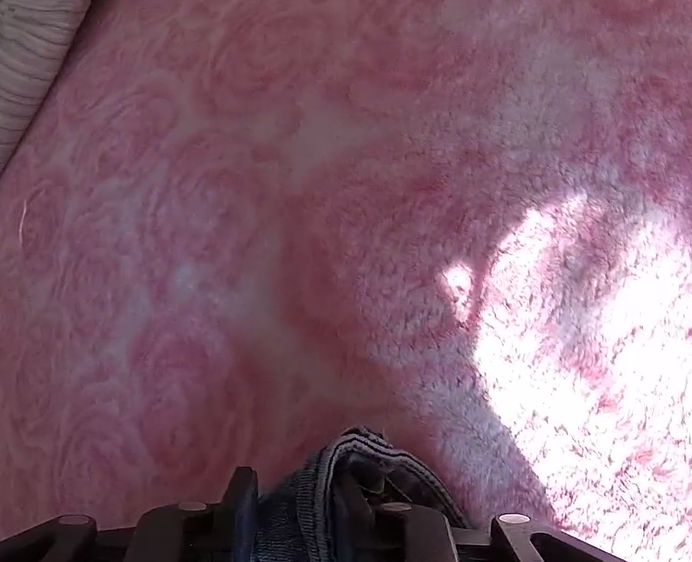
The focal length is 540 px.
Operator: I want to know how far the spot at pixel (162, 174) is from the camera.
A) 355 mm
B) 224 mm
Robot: A)
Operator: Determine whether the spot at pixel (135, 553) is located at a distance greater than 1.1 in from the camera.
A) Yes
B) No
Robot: A)
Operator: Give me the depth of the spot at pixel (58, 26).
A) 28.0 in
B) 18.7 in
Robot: B)
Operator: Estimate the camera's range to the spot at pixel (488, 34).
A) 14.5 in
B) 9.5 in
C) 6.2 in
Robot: B)
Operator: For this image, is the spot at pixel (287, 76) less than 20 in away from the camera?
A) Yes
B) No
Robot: A)
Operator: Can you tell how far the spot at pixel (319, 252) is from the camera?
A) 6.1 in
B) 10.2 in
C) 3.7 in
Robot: B)
